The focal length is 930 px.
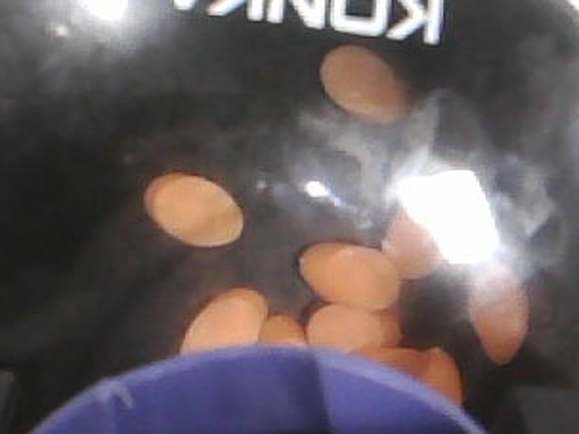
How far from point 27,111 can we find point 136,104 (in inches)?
0.78

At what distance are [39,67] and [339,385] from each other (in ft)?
0.348

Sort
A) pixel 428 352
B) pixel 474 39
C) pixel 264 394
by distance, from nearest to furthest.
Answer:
pixel 264 394 < pixel 474 39 < pixel 428 352

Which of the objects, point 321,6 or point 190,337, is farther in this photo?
point 190,337

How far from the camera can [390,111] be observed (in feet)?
0.568

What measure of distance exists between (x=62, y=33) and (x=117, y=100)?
17mm

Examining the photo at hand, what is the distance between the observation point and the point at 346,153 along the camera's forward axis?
0.586 feet

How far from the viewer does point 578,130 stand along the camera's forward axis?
6.13 inches

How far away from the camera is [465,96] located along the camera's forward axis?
0.166m

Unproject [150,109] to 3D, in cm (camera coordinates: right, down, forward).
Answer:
(-2.6, -2.0, 17.4)

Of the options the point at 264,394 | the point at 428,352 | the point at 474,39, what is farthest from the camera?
the point at 428,352

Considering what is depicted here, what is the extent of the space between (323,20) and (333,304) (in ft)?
0.185

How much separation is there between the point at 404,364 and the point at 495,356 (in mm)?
17

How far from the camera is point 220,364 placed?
75mm

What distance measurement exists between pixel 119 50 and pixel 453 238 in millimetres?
70

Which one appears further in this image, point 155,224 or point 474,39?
point 155,224

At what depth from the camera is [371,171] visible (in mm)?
178

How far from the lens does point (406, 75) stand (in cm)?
16.8

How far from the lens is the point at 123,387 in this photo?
0.075 metres

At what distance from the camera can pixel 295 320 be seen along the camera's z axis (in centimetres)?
18.7

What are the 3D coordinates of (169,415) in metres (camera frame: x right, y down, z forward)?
(-0.010, 0.016, 0.075)

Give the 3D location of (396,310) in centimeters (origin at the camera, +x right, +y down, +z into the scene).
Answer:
(2.1, 1.8, 18.3)
